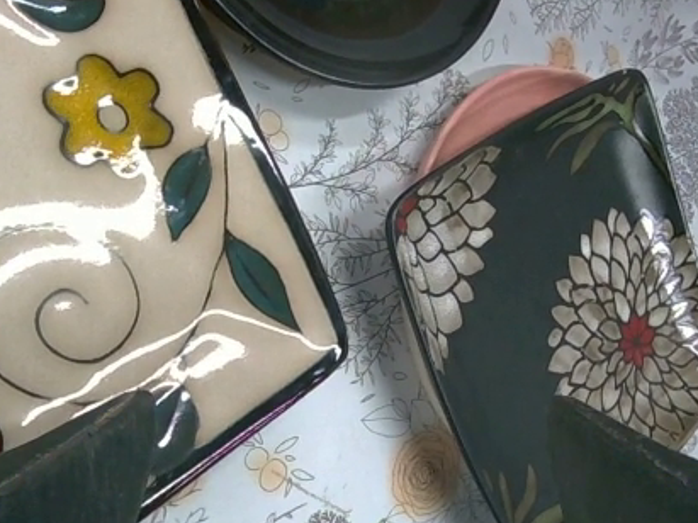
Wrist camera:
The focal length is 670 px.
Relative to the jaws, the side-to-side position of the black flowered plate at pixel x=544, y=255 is 9.0 cm to the right.
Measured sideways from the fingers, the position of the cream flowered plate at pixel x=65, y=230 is 8.0 cm to the left.
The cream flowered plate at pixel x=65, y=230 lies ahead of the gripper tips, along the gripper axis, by 5.9 cm.
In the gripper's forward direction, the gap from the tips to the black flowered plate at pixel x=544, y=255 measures 14.9 cm.
